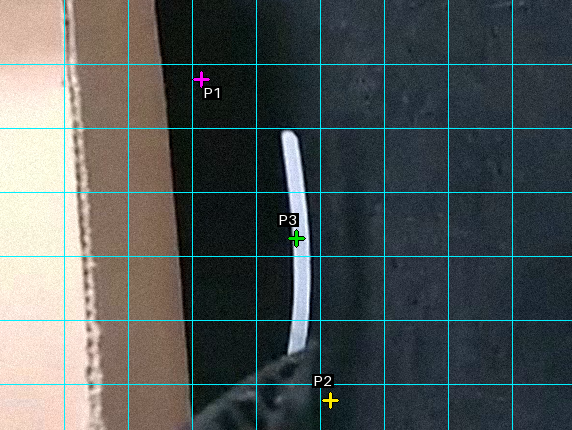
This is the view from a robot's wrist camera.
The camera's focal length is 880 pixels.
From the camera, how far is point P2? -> Looking through the camera, point P2 is about 179 millimetres away.
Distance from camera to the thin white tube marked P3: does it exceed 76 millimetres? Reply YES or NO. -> YES
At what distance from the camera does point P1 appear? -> Along the camera's viewing axis, point P1 is 200 millimetres out.
